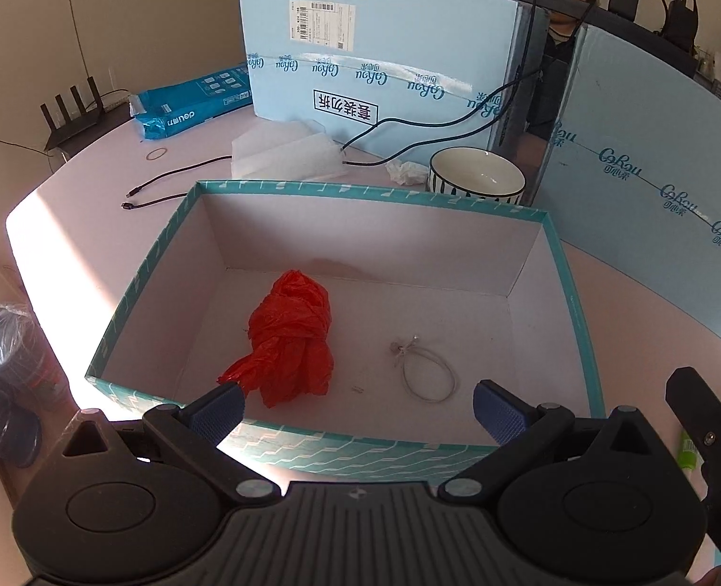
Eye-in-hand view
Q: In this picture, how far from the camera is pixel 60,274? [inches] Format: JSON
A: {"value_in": 14.8}
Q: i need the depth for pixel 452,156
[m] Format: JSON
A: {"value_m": 0.396}
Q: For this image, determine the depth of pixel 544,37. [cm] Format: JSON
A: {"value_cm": 32.4}
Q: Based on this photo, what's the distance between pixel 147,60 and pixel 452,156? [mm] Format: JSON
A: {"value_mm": 1827}
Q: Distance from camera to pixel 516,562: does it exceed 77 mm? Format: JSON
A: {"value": false}
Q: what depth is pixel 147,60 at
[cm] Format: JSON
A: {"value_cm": 129.1}
